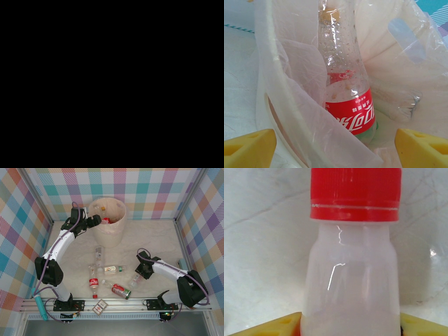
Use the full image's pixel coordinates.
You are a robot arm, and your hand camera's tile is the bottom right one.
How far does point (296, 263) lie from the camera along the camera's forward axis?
106 millimetres

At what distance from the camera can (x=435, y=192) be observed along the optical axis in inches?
2.95

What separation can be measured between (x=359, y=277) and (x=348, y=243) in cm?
1.4

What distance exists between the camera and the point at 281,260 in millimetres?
107

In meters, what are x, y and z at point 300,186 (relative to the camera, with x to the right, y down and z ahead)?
(-0.018, -0.033, 0.088)

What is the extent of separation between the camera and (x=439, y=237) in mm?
81

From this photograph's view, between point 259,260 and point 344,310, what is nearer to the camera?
point 344,310

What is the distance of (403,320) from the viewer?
3.01 inches

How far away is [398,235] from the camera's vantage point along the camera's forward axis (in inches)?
3.38

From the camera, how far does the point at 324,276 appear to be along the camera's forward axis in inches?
2.60

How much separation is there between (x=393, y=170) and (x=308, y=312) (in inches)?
2.51

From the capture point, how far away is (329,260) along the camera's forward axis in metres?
0.066

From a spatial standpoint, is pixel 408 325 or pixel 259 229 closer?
pixel 408 325

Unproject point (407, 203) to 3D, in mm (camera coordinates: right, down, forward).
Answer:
(34, -23, 79)

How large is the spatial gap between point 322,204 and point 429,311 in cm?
8.5

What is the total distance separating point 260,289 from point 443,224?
119 millimetres

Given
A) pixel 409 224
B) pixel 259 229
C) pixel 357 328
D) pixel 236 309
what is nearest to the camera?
pixel 357 328
